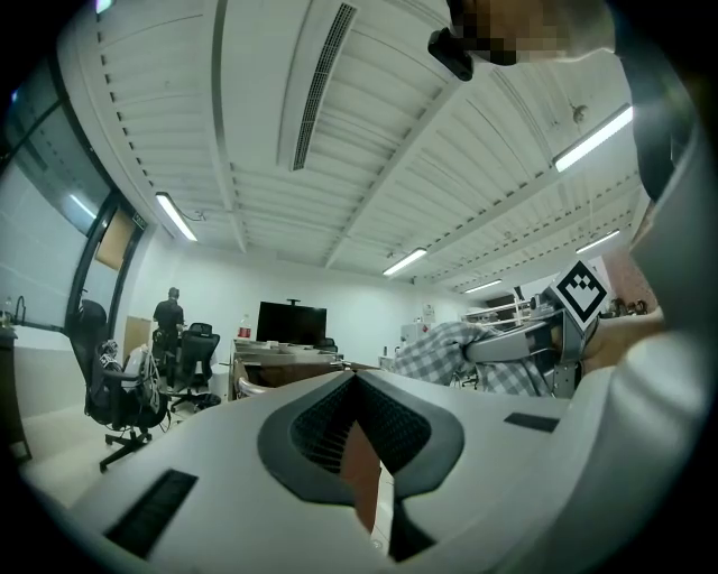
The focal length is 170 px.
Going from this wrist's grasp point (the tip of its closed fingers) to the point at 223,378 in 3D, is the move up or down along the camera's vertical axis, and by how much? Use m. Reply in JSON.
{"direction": "down", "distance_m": 1.184}

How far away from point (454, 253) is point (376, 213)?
223.2cm

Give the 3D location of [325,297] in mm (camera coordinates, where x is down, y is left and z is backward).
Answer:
(255, 692, -3615)

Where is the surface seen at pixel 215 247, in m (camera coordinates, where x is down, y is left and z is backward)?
(-0.797, 2.910, -2.832)

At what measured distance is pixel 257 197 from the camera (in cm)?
201.7

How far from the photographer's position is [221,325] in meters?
2.577

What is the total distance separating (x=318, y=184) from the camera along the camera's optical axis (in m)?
1.894

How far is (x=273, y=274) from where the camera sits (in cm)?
327.1

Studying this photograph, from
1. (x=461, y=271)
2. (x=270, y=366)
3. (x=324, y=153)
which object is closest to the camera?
(x=270, y=366)

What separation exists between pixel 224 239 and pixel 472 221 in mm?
4618

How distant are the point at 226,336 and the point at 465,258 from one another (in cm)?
536.0

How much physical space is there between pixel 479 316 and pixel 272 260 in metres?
6.476

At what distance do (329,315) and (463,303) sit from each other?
4.907 m

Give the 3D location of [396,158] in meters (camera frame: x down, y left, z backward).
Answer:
(-1.290, -0.391, -1.452)

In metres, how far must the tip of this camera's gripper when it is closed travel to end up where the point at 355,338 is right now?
3.670

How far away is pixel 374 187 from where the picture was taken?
1.863 metres

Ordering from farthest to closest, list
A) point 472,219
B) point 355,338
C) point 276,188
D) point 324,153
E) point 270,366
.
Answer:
point 355,338 → point 472,219 → point 276,188 → point 324,153 → point 270,366

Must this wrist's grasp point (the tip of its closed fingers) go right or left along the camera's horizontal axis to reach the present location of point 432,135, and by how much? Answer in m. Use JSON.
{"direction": "right", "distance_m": 0.650}

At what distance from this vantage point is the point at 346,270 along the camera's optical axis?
399.1 cm

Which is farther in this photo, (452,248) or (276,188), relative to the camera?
(452,248)

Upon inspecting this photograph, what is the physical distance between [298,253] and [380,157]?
2673mm

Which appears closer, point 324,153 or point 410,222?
point 324,153

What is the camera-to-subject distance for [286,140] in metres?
1.086

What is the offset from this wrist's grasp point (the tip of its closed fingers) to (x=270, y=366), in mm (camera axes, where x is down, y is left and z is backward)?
(216, 299, -391)

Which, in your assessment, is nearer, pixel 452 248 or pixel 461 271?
pixel 452 248

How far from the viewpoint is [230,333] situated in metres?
2.620

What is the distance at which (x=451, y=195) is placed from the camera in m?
1.966
